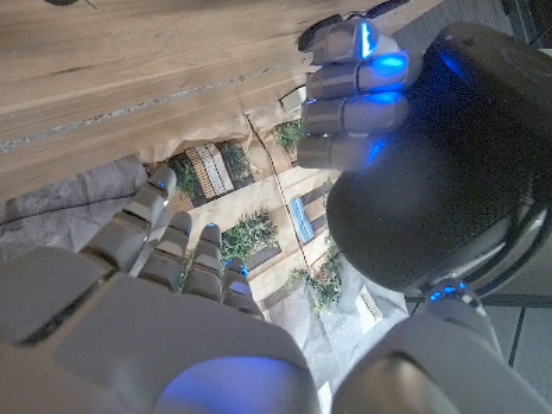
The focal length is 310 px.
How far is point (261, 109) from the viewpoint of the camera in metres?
0.892

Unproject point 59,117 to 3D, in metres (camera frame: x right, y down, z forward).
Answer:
(-0.214, -0.082, 0.283)

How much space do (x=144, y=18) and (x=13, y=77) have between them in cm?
9.7

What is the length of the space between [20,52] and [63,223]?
421 mm

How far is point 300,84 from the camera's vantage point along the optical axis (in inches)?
34.35

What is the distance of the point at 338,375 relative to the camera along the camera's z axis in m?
0.890

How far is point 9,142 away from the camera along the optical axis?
274 millimetres

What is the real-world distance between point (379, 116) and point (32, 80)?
0.767 ft

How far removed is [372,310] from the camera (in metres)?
1.092

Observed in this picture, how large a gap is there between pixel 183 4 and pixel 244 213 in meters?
0.571

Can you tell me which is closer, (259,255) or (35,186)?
(35,186)

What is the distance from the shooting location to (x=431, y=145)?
0.512ft

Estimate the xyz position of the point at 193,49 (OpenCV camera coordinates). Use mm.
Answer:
(-84, -145, 309)

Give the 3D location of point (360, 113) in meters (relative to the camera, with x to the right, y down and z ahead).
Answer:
(0.042, -0.044, 0.171)

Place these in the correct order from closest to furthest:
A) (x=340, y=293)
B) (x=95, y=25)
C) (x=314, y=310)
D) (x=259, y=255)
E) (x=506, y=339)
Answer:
(x=95, y=25), (x=259, y=255), (x=314, y=310), (x=340, y=293), (x=506, y=339)

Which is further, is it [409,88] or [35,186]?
[35,186]

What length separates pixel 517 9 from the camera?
5.485 feet

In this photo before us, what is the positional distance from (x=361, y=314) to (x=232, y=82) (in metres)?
0.810

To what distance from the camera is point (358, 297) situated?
104.7 cm

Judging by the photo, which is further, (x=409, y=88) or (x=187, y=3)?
(x=187, y=3)

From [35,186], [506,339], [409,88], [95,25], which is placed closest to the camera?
[409,88]

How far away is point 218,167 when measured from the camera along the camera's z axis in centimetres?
74.8

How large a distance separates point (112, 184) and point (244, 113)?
0.392 m
